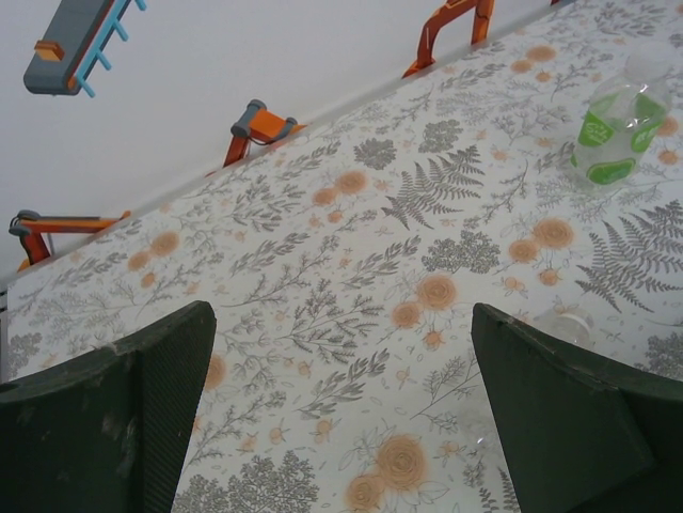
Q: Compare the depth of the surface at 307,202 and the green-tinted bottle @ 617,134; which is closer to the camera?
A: That would be the green-tinted bottle @ 617,134.
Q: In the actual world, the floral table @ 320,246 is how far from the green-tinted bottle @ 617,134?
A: I get 33.0 cm.
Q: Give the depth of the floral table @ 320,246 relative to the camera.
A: About 51.3 cm from the camera.
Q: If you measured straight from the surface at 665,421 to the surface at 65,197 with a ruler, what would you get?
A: It's about 67.7 cm.
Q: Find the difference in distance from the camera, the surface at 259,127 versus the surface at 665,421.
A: The gap is 57.5 cm.
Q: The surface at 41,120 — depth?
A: It's roughly 49.4 cm from the lens.
